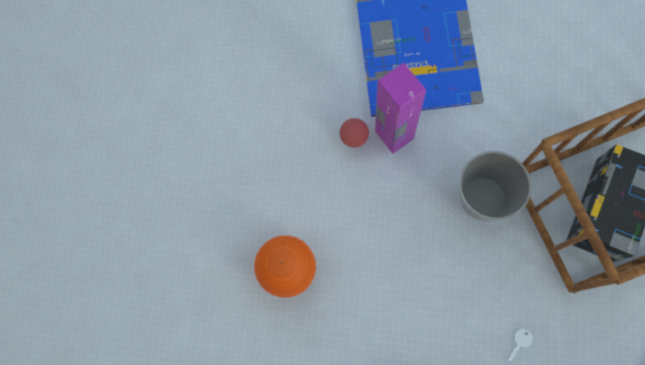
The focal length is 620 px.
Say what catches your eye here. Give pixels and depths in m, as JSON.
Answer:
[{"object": "box", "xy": [398, 107], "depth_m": 0.728}, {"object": "book", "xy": [418, 32], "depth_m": 0.944}, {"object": "ball", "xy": [354, 132], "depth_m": 0.878}, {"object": "key", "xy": [521, 341], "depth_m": 0.834}]

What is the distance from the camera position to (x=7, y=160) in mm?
949

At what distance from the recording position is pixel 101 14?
39.28 inches

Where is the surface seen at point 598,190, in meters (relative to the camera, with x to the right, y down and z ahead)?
(0.357, 0.011, 0.810)

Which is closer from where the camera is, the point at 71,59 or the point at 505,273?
the point at 505,273

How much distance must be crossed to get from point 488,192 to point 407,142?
135mm

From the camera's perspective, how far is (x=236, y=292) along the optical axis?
87.8 cm

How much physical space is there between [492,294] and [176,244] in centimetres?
45.2

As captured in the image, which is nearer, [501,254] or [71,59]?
[501,254]

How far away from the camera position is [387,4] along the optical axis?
95.8 cm

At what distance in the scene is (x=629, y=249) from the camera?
787 millimetres

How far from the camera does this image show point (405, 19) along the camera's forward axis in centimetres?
95.0

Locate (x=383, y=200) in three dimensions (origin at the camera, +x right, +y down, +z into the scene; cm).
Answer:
(8.7, 2.6, 89.5)

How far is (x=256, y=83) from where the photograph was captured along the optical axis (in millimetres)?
951

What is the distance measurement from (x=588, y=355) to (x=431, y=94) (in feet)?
1.36

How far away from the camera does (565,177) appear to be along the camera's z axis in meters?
0.72

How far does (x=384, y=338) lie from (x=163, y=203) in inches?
14.77
